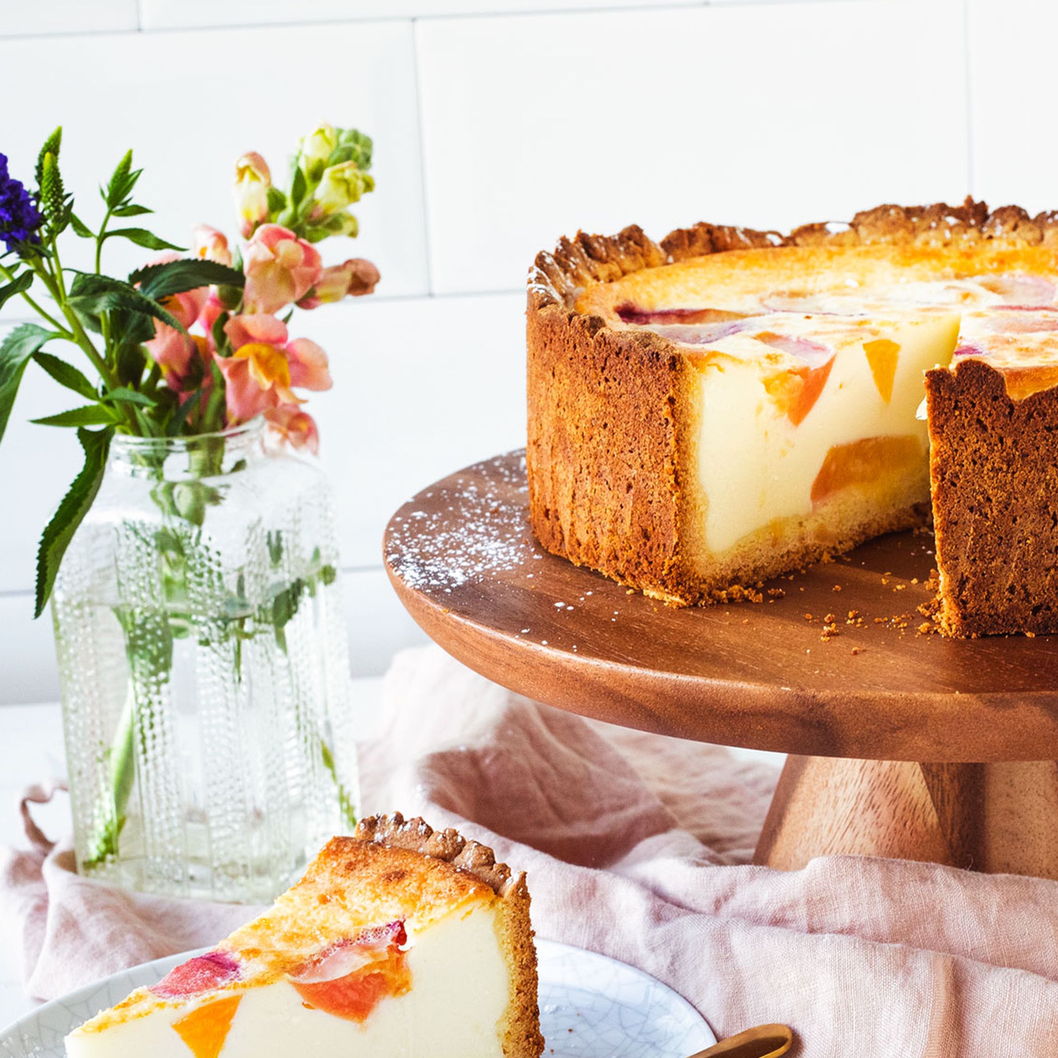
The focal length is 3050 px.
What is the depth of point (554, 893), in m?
0.908
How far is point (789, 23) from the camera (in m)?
1.303
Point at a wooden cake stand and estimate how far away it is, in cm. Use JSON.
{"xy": [940, 695], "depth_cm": 80.0}
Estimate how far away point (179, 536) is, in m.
0.960
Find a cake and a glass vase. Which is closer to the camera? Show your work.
Cake: at (944, 411), depth ≈ 86.5 cm
Glass vase: at (204, 668), depth ≈ 97.4 cm
Comparison: 86.5 < 97.4
Closer: cake
